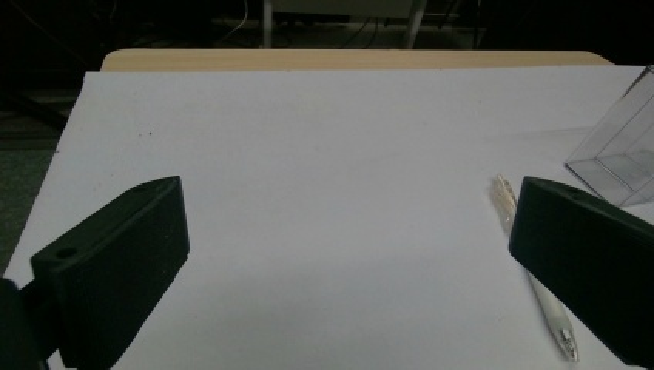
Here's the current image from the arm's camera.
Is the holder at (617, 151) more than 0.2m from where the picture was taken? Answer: Yep.
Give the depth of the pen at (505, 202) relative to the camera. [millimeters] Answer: 271mm.
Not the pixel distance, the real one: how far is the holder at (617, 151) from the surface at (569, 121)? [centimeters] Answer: 11.3cm.
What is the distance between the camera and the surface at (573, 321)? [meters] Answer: 0.213m.
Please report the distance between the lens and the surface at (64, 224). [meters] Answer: 0.213m.
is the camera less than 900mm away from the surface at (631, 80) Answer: Yep.
